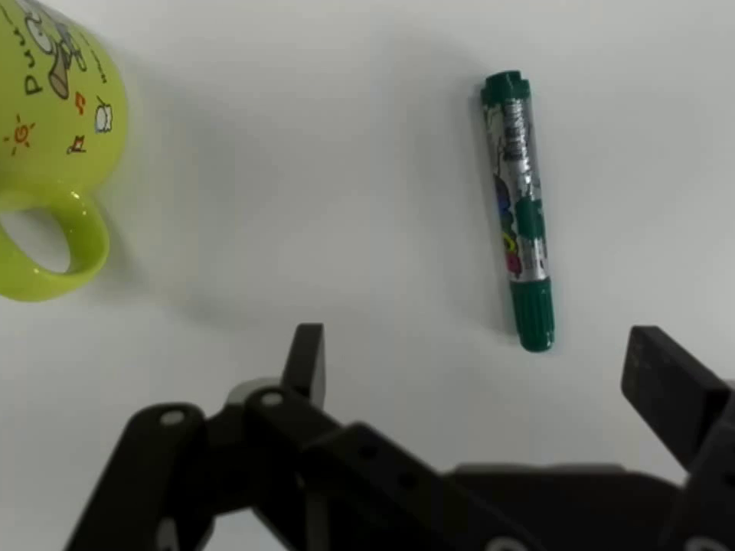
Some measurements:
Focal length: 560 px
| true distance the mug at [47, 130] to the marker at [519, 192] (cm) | 17.3 |
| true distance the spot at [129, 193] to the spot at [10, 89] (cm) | 8.9 |
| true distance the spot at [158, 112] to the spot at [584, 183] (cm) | 18.6 |
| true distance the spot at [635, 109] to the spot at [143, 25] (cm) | 20.9 |
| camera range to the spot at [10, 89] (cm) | 16.0 |
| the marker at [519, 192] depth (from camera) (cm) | 23.4 |
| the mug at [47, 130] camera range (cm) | 17.7 |
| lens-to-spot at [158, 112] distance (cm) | 24.0 |
